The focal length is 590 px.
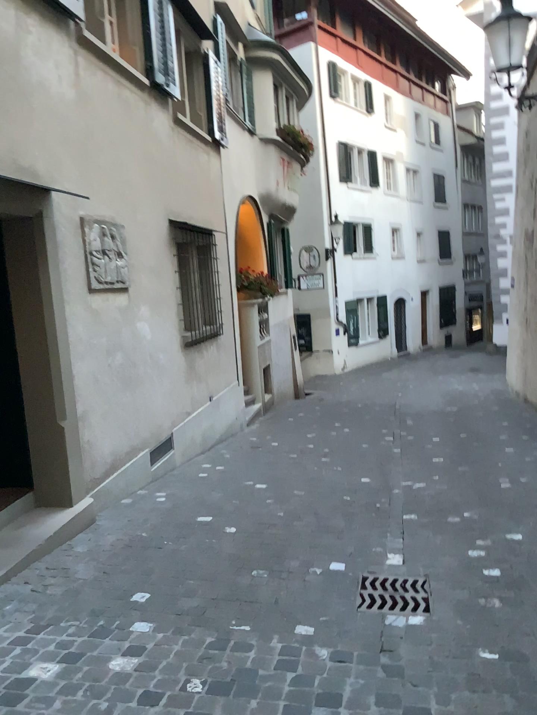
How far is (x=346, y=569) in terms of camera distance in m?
3.49

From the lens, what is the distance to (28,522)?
416 cm

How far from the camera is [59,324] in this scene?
431cm

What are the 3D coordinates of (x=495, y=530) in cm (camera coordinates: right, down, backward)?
(152, 121, -395)

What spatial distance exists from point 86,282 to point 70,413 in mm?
1084

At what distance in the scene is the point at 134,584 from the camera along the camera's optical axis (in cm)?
331

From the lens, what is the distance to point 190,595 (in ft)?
10.3

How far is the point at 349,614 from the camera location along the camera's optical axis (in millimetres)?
2900

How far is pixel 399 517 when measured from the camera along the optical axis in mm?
4410

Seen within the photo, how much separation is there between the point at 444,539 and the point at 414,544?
222mm

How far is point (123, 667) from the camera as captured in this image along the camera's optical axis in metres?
2.41

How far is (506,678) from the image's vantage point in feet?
7.46

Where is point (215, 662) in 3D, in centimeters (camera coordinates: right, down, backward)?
(-21, 129, -244)

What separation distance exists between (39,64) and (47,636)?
12.4 feet

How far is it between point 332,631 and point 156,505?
2461 millimetres

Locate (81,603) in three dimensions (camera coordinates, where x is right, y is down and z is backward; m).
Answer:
(-0.96, 1.31, -3.06)

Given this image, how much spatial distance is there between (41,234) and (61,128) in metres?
0.93
